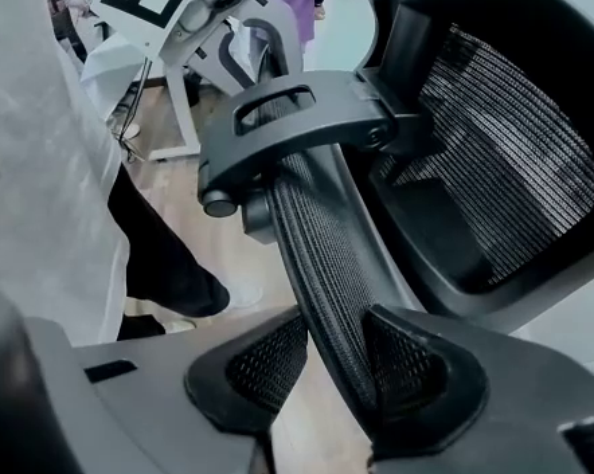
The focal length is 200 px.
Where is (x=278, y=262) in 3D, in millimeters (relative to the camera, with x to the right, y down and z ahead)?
(-81, 114, 925)

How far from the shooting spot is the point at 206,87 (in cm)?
136.9

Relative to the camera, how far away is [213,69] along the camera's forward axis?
0.489ft

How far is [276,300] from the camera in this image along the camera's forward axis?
866mm

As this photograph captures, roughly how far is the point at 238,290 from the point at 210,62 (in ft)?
2.743

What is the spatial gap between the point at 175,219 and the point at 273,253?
0.506 metres

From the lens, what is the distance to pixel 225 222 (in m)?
0.969

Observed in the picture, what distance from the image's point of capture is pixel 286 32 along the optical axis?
0.127m

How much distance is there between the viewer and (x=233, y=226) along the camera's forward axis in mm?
966

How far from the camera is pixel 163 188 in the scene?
99.7 cm

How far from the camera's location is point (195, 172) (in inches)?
41.24

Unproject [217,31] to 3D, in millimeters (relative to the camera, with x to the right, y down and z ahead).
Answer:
(-81, -173, 122)

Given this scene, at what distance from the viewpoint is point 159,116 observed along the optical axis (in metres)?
1.187

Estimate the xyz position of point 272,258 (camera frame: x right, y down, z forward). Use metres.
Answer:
(-0.112, 0.097, 0.931)
